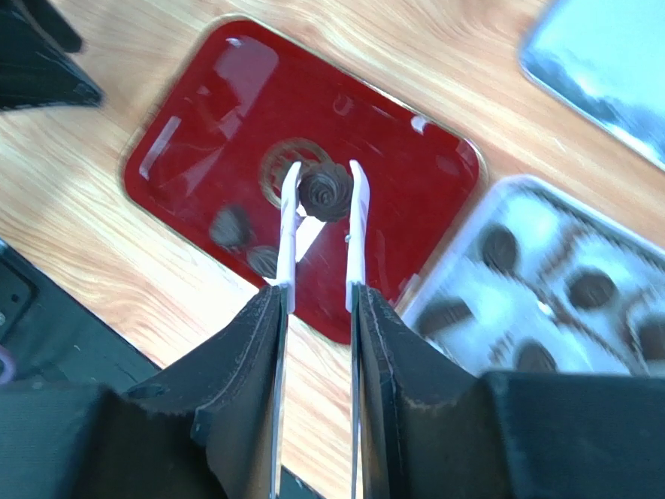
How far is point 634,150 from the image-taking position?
33.1 cm

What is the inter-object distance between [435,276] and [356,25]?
0.201 meters

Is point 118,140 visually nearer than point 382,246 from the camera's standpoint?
No

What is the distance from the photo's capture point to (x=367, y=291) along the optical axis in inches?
5.42

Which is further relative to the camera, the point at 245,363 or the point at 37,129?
the point at 37,129

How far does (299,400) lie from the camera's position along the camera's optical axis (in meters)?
0.347

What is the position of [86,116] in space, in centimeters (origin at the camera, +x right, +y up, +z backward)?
(-20.6, 11.1, -39.4)

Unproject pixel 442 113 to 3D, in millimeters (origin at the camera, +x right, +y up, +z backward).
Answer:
(79, 98, -352)

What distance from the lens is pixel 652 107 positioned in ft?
1.087

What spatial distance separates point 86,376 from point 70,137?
19.7cm

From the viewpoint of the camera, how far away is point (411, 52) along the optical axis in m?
0.360

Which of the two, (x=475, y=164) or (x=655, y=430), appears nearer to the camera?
(x=655, y=430)

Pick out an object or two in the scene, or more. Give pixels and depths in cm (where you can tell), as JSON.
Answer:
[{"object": "red tray", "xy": [192, 122], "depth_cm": 37.7}, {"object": "round chocolate", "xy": [324, 192]}]

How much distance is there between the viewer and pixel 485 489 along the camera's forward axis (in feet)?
0.130

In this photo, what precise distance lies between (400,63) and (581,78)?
12.7cm

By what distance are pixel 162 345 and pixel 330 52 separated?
0.258m

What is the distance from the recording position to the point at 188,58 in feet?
1.266

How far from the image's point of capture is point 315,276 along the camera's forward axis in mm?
352
